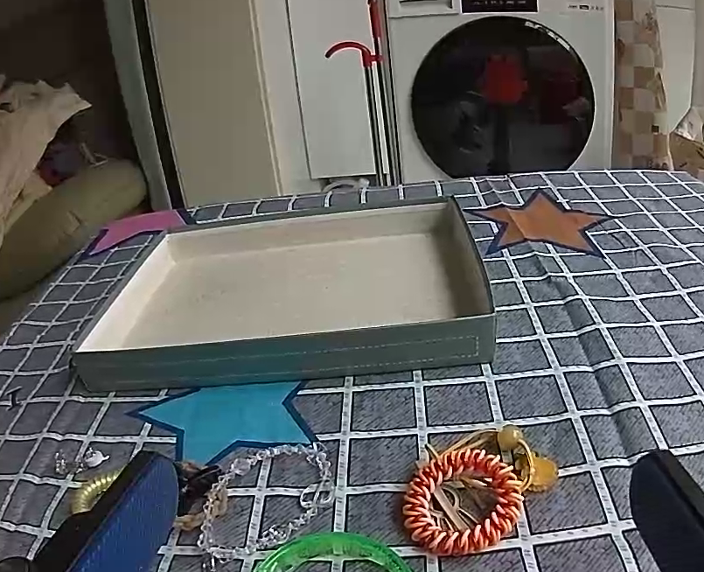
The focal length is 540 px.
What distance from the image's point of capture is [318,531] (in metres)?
0.240

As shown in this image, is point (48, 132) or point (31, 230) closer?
point (31, 230)

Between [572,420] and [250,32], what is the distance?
108.2 cm

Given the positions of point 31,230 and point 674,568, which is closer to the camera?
point 674,568

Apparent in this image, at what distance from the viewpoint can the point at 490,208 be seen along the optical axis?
0.549 meters

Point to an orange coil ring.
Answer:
(462,511)

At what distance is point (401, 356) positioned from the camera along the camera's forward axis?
1.076 ft

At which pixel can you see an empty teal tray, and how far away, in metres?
(283,359), 0.333 metres

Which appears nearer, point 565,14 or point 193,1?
point 193,1

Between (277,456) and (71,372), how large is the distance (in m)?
0.209

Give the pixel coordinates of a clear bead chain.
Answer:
(276, 484)

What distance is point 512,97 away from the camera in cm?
131.5

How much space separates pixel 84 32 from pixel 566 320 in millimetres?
1680

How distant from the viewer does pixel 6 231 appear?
1028 mm

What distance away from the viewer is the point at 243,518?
0.250m

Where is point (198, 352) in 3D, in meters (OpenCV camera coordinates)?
(-0.098, 0.041, 0.332)

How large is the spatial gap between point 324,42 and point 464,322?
125.6cm

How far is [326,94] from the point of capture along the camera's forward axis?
1.434m

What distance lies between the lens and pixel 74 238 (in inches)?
39.70

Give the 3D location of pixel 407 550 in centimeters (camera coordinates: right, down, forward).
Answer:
(2.3, 11.9, 22.1)
